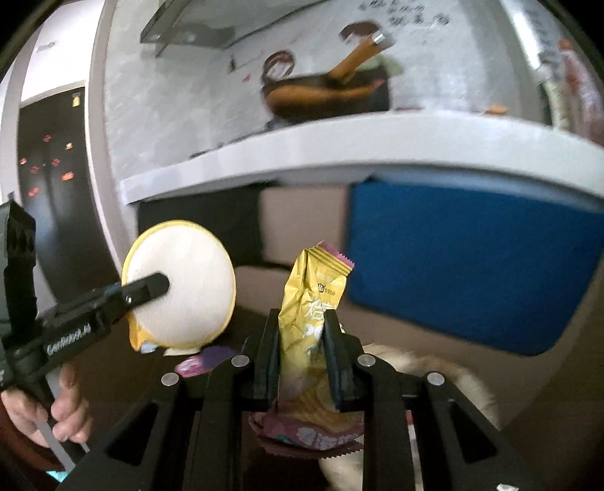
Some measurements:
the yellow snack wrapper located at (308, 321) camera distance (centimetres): 10.0
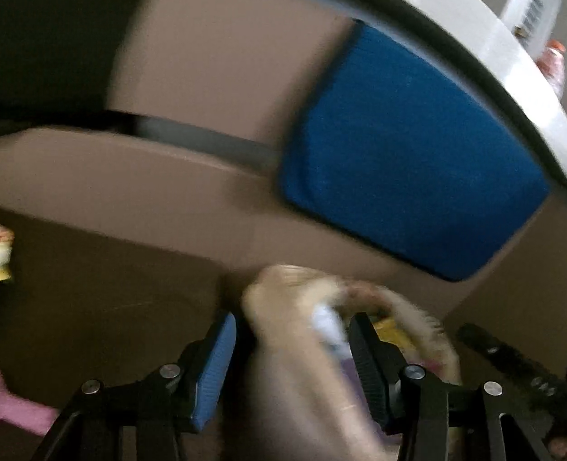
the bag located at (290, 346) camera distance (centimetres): 20.2
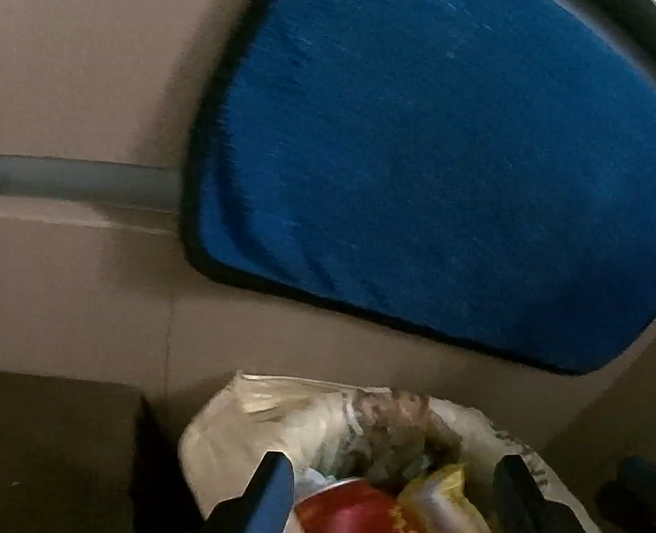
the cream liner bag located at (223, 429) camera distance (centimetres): 19.4
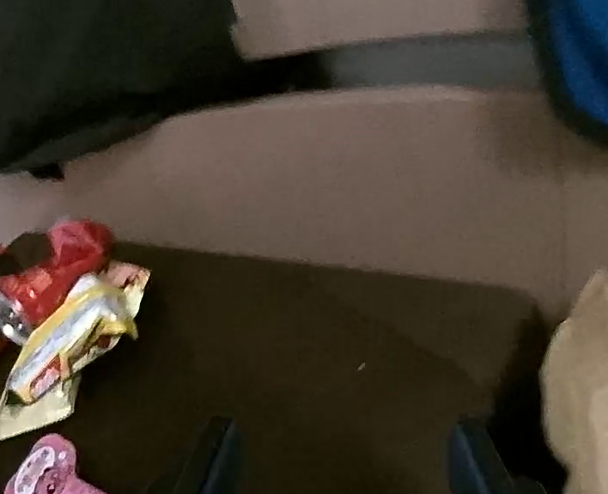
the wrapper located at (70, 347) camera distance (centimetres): 28.7
